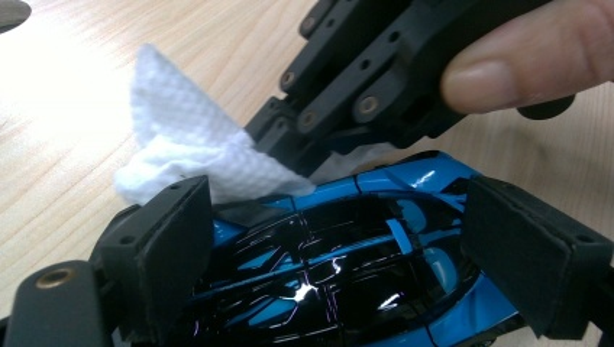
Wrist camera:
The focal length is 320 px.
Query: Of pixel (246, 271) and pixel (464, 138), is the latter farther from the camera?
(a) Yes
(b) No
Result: a
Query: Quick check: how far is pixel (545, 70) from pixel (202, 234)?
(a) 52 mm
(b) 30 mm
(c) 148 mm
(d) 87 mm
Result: d
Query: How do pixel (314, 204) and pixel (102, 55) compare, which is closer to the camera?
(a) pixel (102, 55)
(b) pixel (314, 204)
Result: b
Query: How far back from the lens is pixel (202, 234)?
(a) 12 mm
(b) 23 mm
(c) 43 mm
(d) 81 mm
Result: d
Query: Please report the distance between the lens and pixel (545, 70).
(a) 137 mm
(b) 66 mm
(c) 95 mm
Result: b
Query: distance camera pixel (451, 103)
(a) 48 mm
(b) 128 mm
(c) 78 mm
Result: c
